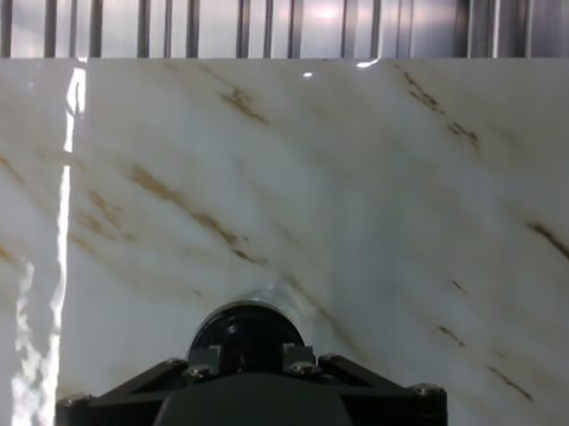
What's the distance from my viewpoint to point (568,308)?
I'd say 15.1 in.
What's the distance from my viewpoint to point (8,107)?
I'd say 16.9 in.
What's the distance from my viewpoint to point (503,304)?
I'd say 15.3 in.
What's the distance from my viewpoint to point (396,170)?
I'd say 15.5 in.
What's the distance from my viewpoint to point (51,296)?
I'd say 17.0 in.
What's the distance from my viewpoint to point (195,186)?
I'd say 16.3 in.
